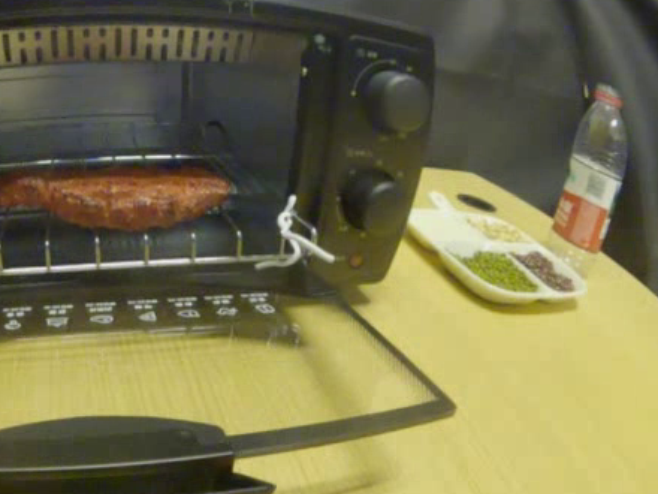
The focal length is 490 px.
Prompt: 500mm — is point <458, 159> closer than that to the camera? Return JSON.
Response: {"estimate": false}

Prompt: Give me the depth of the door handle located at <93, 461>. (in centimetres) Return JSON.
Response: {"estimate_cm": 11}

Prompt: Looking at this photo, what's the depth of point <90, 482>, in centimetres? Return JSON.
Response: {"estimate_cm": 11}

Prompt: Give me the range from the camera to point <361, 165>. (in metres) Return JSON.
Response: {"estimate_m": 0.28}

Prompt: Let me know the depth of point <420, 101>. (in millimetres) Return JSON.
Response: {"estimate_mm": 263}

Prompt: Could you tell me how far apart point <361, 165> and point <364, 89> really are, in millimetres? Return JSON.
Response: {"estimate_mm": 50}

